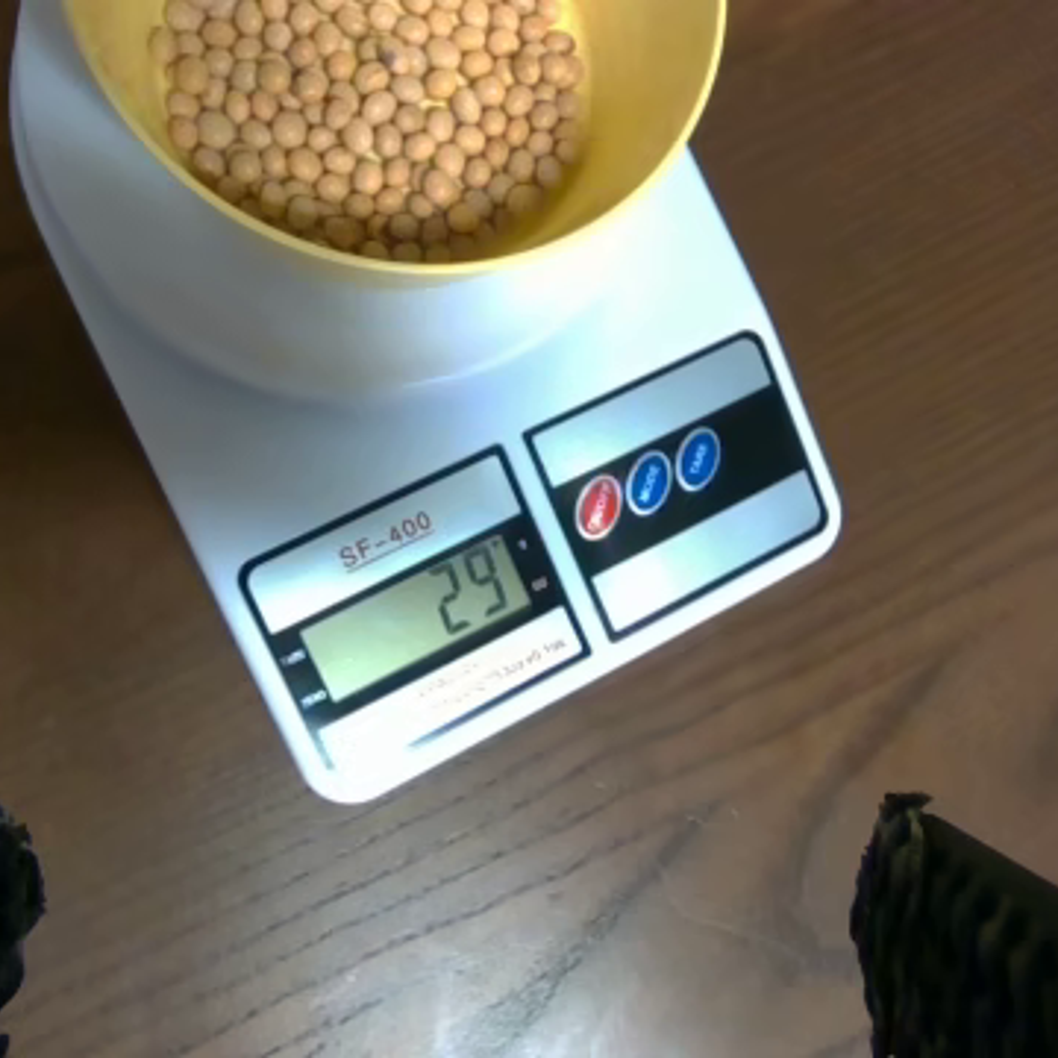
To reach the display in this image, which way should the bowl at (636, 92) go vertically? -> Down.
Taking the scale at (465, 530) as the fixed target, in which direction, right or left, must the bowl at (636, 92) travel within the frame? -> Left.
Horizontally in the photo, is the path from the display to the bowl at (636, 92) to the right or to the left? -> Right.
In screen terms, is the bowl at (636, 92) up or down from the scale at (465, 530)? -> Up.
